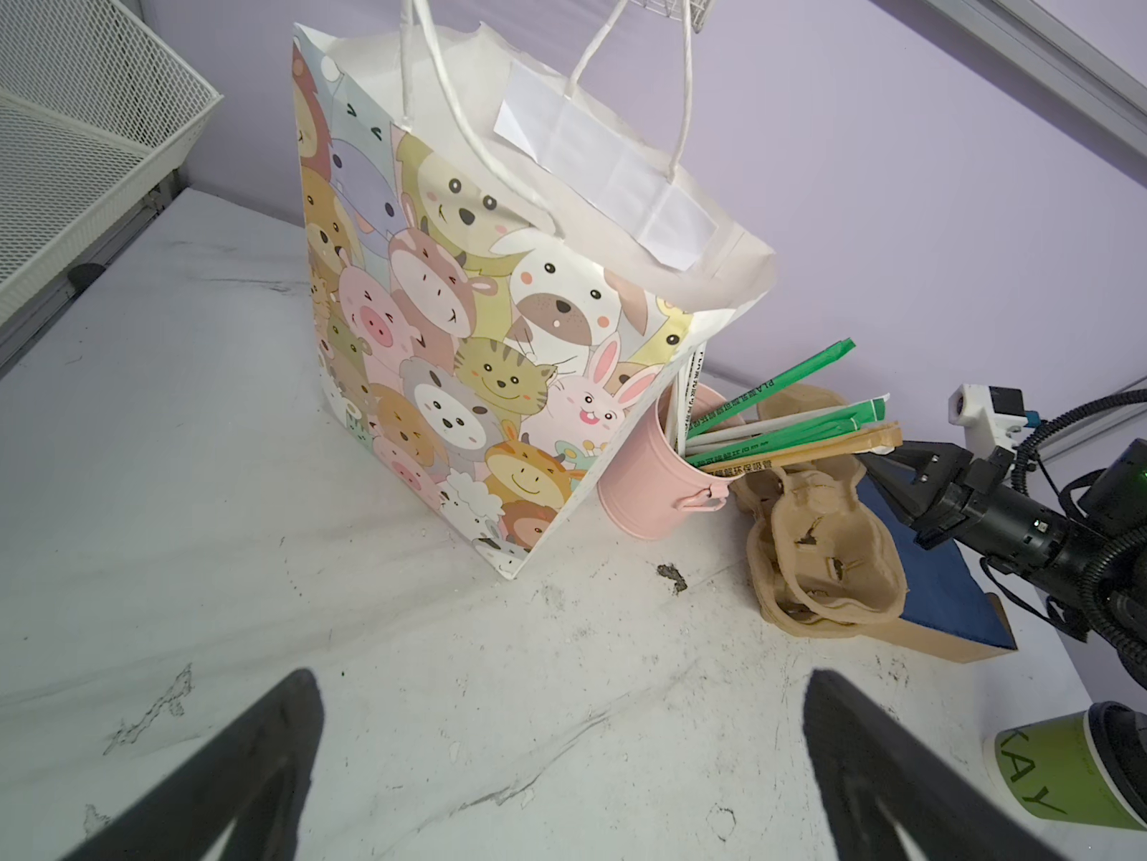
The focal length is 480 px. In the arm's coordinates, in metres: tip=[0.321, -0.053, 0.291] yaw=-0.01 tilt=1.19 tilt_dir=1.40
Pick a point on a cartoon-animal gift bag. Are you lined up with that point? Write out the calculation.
Cartoon-animal gift bag: at (527, 264)
Going straight down, the gripper lands at: (397, 809)
Error right in the picture: about -0.011 m (measured in the arm's xy plane; from this camera angle, the point appears right of the landing spot)
Error up in the picture: about 0.154 m
Picture right, in the arm's axes = (cos(yaw), sin(yaw)) = (cos(-0.01), sin(-0.01)) = (1.000, -0.010)
Picture up, in the arm's axes = (-sin(yaw), cos(yaw)) = (0.010, 1.000)
Move = error right * picture right + error up * picture up = -0.011 * (1.000, -0.010) + 0.154 * (0.010, 1.000) = (-0.009, 0.154) m
Goal = tip + move = (0.321, -0.053) + (-0.009, 0.154) = (0.312, 0.101) m
Length of the move = sqrt((-0.009)^2 + 0.154^2) = 0.154 m
Lined up (within 0.02 m)? 0.154 >= 0.02, so no
